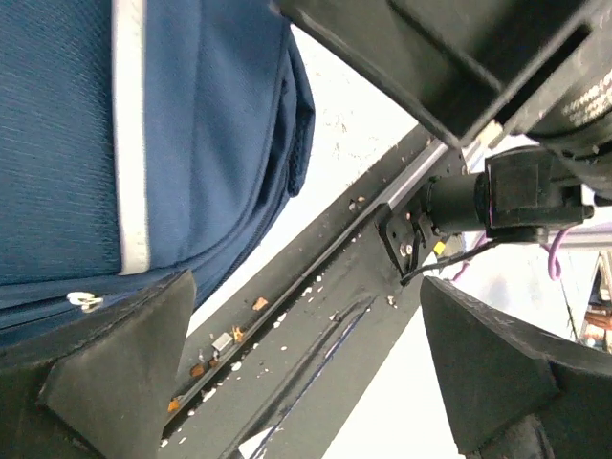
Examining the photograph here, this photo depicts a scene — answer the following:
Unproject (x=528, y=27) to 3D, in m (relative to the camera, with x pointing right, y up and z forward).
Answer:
(0.068, 0.062, 0.125)

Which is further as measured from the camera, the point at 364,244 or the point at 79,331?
the point at 364,244

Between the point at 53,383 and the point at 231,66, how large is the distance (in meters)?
0.173

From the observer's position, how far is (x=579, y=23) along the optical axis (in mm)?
126

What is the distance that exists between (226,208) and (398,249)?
24.3cm

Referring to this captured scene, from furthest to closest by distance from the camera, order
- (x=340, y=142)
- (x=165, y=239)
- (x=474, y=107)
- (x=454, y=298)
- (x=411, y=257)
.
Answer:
(x=411, y=257)
(x=340, y=142)
(x=165, y=239)
(x=474, y=107)
(x=454, y=298)

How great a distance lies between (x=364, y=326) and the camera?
37.9 centimetres

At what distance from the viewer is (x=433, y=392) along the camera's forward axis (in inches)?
17.87

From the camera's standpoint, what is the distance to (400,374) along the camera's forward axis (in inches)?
16.30

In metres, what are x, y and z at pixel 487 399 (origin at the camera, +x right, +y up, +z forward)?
(0.041, -0.038, 0.091)

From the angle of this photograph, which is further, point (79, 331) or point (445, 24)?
point (445, 24)

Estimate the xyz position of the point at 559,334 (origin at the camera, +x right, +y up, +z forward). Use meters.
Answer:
(0.490, -0.202, 0.779)

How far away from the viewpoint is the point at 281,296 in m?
0.335

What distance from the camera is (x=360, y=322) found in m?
0.376

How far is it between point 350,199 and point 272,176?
17.5 cm

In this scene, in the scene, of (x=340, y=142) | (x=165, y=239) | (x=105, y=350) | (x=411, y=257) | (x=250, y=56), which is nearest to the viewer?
(x=105, y=350)

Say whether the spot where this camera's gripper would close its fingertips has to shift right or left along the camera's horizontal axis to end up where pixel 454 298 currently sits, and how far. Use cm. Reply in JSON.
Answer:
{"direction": "right", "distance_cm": 4.2}

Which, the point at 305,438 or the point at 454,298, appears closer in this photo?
the point at 454,298

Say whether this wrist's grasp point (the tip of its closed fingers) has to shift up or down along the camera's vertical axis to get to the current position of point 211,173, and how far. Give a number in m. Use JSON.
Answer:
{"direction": "up", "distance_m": 0.049}

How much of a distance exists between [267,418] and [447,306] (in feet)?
0.743

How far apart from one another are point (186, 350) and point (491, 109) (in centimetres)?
23.2

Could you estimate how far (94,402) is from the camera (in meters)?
0.082

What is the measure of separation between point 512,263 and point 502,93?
0.571 m

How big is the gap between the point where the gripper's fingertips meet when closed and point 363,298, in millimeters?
244

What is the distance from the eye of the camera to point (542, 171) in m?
0.355

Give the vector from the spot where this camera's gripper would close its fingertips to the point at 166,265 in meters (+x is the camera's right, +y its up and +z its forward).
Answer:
(-0.065, 0.003, 0.044)

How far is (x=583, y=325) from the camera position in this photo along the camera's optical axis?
91.3 cm
